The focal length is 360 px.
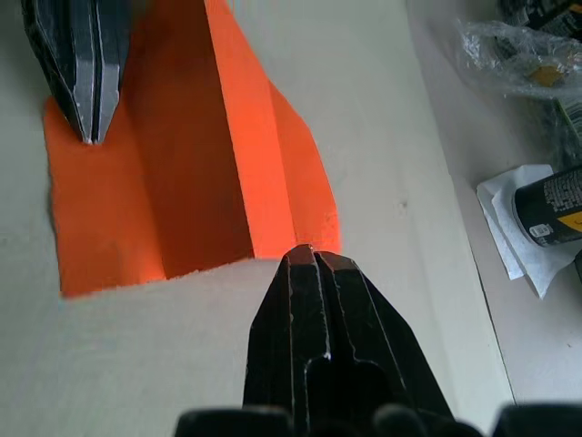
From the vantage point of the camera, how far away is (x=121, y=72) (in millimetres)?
136

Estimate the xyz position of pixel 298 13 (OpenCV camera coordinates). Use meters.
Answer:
(0.005, -0.142, 0.247)

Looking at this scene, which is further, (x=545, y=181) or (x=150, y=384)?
(x=545, y=181)

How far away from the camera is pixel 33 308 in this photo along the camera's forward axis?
0.384ft

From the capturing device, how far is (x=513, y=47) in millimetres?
309

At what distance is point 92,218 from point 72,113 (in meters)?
0.039

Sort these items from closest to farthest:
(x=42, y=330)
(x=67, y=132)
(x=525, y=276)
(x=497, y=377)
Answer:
(x=42, y=330) → (x=67, y=132) → (x=497, y=377) → (x=525, y=276)

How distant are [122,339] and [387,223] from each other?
0.538ft

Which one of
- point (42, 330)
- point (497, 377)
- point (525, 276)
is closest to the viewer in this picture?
point (42, 330)

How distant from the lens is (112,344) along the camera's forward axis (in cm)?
12.6

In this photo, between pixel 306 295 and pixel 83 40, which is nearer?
pixel 306 295

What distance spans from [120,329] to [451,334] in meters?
0.196

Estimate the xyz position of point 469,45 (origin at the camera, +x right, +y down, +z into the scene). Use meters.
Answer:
(0.161, -0.154, 0.317)

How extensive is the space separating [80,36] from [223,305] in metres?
0.115

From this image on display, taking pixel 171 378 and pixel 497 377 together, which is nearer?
pixel 171 378

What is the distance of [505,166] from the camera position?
12.75 inches

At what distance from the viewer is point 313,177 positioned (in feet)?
0.653

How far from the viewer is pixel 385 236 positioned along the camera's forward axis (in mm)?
223

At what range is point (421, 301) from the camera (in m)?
0.222

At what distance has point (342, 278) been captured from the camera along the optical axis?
75mm

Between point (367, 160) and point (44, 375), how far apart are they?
0.200 metres

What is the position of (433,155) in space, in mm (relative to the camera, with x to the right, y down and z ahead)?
(111, -47, 277)
